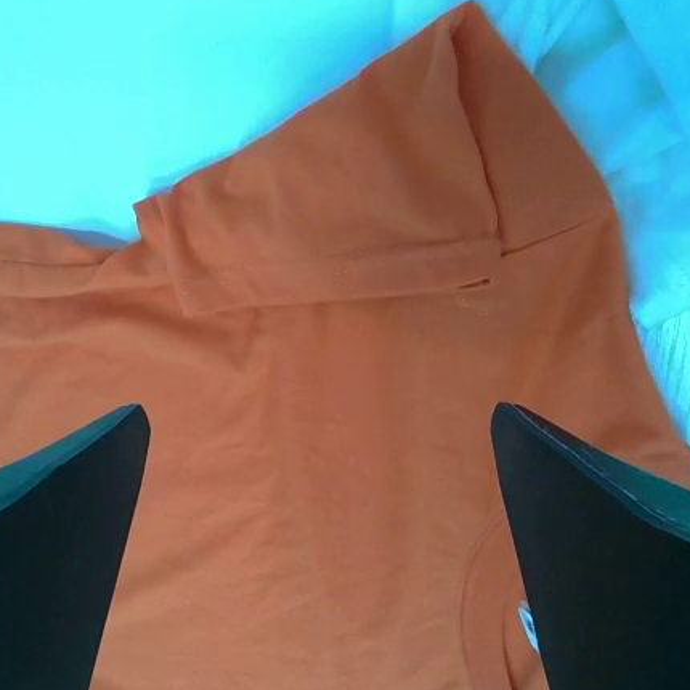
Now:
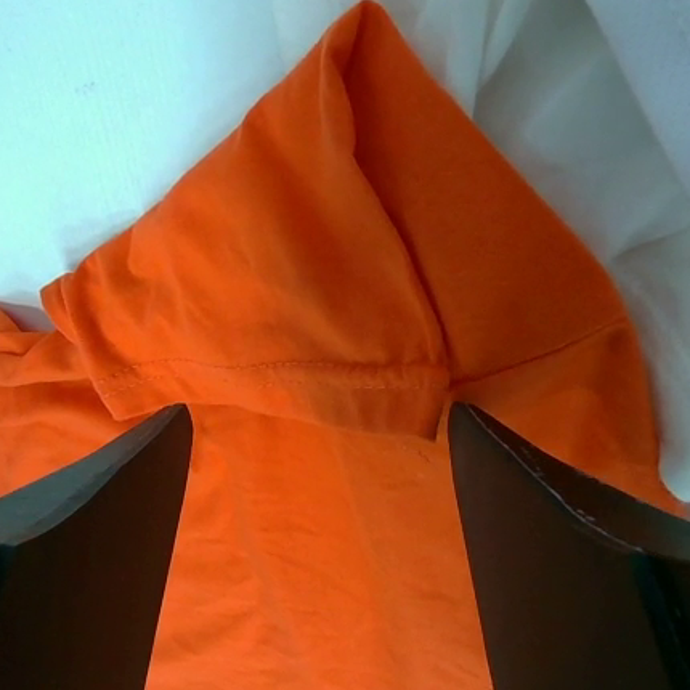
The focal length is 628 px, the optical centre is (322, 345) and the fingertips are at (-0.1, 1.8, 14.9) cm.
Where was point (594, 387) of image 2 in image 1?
[590, 255]
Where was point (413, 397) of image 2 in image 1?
[475, 259]
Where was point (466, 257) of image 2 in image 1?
[521, 167]
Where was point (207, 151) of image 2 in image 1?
[322, 95]
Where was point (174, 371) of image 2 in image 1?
[248, 274]
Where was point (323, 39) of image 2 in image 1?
[438, 21]
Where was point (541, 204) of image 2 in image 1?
[571, 136]
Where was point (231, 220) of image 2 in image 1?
[338, 144]
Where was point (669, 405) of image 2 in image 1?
[637, 264]
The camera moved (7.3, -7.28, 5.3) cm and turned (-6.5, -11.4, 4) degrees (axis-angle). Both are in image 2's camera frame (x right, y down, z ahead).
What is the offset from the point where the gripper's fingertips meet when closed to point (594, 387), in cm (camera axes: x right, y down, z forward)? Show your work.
Same point in image 1: (590, 255)
Lens distortion: small
Without the rotation = (590, 255) rotated by (6.5, 11.4, -4) degrees = (753, 139)
Shift in y = 139 − 387 = -248 px
Pixels from centre = 139 − 345 = -206 px
Depth = (focal length × move down − pixels from centre × move ahead) ÷ shift = (628 × (-7.28) − (-206) × 5.3) ÷ (-248) = (-4571.84 − (-1091.8)) ÷ (-248) = -3480.04 ÷ (-248) = 14.0 cm
Right of the camera = (x − centre x) × depth ÷ focal length = (594 − 322) × 14.0 ÷ 628 = 6.1 cm
Down from the camera = (y − centre y) × depth ÷ focal length = (387 − 345) × 14.0 ÷ 628 = 0.9 cm
From the fingertips = (right, down, depth) − fingertips = (6.1, 0.9, 14.0) − (-0.1, 1.8, 14.9) = (6.2, -0.9, -0.9) cm
Between the fingers? no
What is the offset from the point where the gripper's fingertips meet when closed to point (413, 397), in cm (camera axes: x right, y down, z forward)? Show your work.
Same point in image 1: (475, 259)
Lens distortion: small
Without the rotation = (475, 259) rotated by (6.5, 11.4, -4) degrees = (612, 159)
Shift in y = 159 − 397 = -238 px
Pixels from centre = 159 − 345 = -186 px
Depth = (focal length × move down − pixels from centre × move ahead) ÷ shift = (628 × (-7.28) − (-186) × 5.3) ÷ (-238) = (-4571.84 − (-985.8)) ÷ (-238) = -3586.04 ÷ (-238) = 15.1 cm
Right of the camera = (x − centre x) × depth ÷ focal length = (413 − 322) × 15.1 ÷ 628 = 2.2 cm
Down from the camera = (y − centre y) × depth ÷ focal length = (397 − 345) × 15.1 ÷ 628 = 1.3 cm
From the fingertips = (right, down, depth) − fingertips = (2.2, 1.3, 15.1) − (-0.1, 1.8, 14.9) = (2.3, -0.5, 0.2) cm
Between the fingers? maybe
